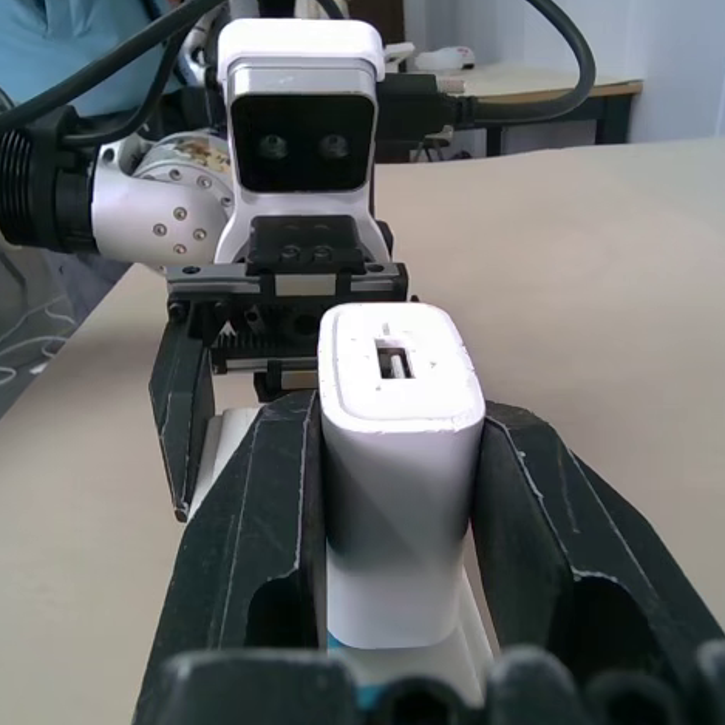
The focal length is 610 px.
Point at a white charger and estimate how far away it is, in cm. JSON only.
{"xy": [401, 391], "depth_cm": 8.3}
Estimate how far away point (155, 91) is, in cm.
23.0
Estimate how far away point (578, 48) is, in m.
0.210
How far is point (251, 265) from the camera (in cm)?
18.4
